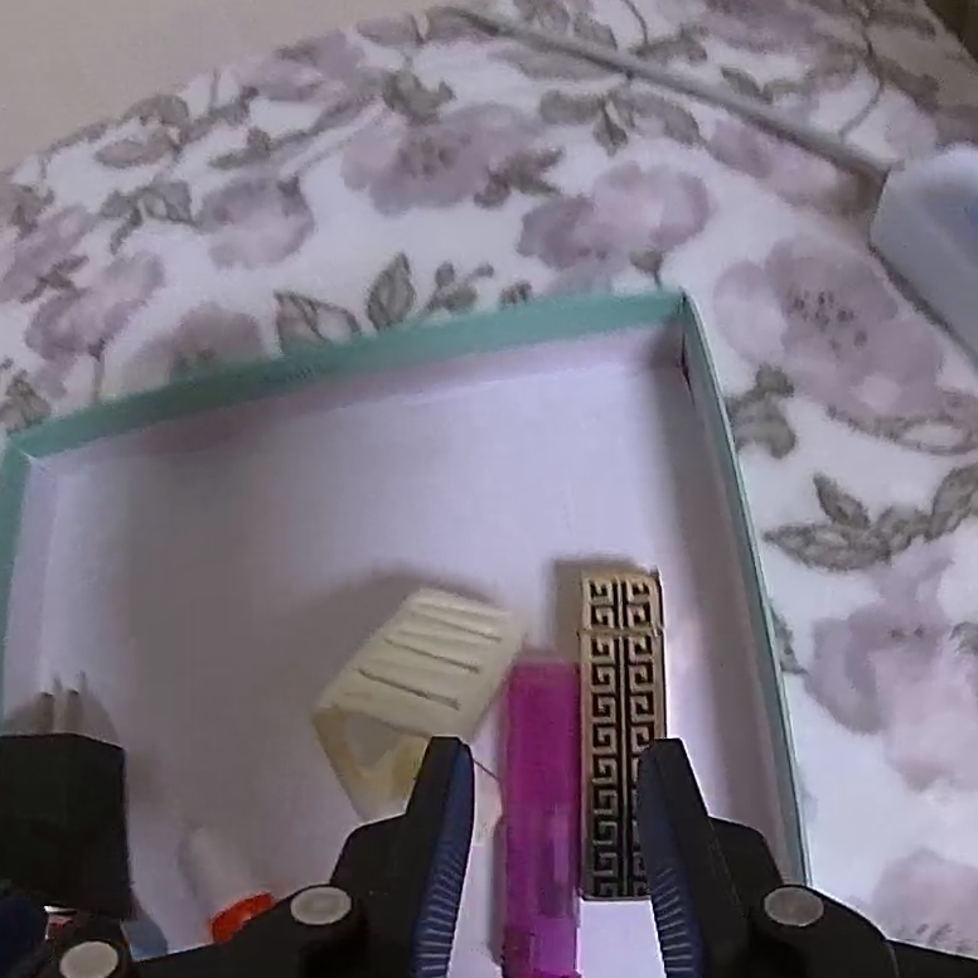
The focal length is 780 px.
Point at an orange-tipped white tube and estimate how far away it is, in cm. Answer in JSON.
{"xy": [218, 884], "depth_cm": 19.0}
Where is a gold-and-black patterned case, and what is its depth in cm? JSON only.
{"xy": [618, 734], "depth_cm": 17.7}
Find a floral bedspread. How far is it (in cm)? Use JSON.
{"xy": [910, 654], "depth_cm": 19.0}
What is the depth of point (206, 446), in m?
0.237
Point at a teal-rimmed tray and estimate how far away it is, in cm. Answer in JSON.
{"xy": [721, 477], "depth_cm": 19.7}
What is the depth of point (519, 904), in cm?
17.1
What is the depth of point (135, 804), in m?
0.200
